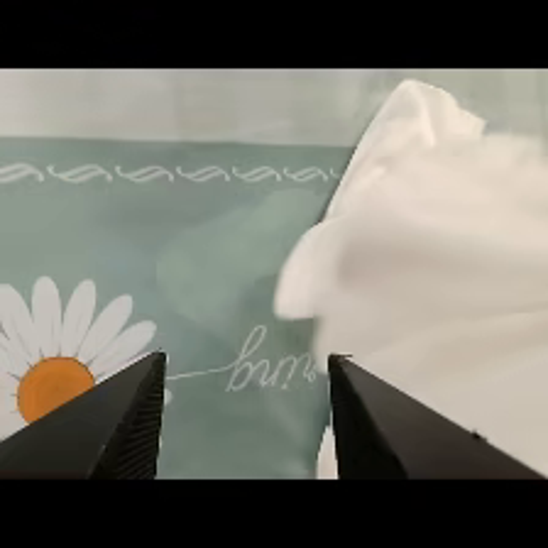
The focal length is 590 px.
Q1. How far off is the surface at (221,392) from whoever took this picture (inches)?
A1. 13 inches

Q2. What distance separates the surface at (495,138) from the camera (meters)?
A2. 0.45 meters

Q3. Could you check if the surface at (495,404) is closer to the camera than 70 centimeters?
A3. yep

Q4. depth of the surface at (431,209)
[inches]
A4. 16 inches

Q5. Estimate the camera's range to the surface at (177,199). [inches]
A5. 13 inches

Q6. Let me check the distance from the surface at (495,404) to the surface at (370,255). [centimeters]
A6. 15 centimeters

